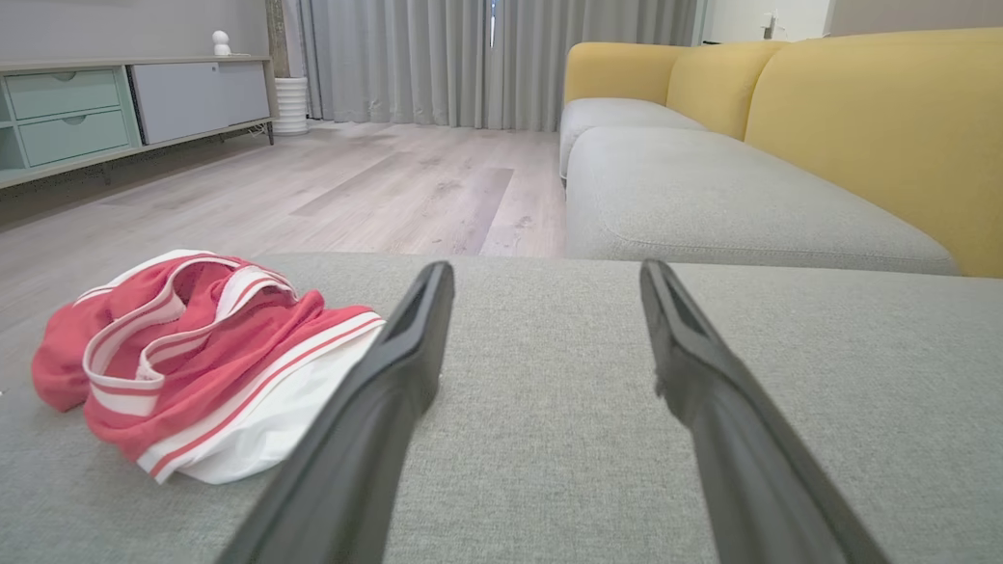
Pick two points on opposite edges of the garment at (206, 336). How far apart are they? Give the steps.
Real size ≈ 13.2 cm
Opposite edges: (124, 454), (256, 266)
Apparent size = sqrt((256 - 124)^2 + (454 - 266)^2) = 230 px
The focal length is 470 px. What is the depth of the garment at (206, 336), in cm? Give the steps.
Distance = focal length * real size / apparent size = 470 * 13.2 / 230 = 27.0 cm
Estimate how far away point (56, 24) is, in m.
1.774
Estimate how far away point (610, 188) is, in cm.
88.6
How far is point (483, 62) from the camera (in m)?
3.600
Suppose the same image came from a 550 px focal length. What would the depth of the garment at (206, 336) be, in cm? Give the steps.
Distance = focal length * real size / apparent size = 550 * 13.2 / 230 = 31.6 cm
